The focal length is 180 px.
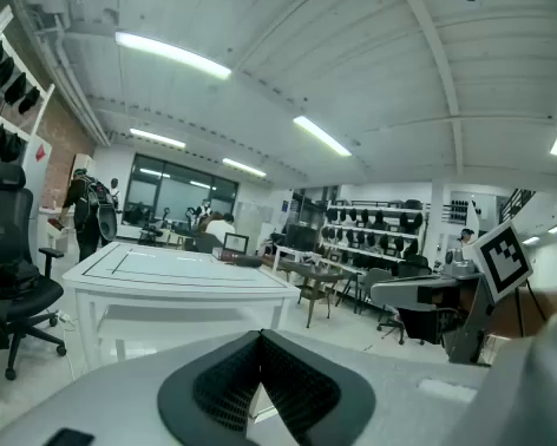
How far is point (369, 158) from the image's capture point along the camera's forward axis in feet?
10.813

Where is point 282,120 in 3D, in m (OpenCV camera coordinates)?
(0.095, -1.745, 2.849)

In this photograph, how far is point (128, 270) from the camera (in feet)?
1.423

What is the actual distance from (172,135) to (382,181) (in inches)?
196.71

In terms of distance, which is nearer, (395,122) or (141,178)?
(395,122)

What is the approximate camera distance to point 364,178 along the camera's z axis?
4.229 m

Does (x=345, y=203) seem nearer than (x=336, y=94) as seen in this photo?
No

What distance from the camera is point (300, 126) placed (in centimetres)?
291.9

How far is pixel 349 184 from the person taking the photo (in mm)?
4984

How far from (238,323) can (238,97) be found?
9.672ft

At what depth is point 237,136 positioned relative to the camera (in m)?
3.634

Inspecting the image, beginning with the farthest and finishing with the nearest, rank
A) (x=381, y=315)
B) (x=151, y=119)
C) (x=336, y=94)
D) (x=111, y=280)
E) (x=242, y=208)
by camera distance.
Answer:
(x=242, y=208) → (x=151, y=119) → (x=381, y=315) → (x=336, y=94) → (x=111, y=280)

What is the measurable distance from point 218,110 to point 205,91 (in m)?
0.487

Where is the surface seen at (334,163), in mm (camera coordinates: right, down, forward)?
(1300, -1382, 3996)

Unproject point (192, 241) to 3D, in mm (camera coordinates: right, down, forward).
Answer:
(-1477, 303, 2835)

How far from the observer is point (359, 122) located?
241.2cm

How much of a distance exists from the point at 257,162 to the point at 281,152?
2.151 feet

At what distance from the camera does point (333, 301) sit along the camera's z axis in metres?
2.965

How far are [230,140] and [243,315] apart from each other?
13.072ft

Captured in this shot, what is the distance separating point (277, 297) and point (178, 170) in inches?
194.84

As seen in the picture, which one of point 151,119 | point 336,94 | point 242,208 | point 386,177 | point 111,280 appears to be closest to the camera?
point 111,280

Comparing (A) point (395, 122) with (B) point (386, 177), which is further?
(B) point (386, 177)

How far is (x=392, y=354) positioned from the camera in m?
1.459
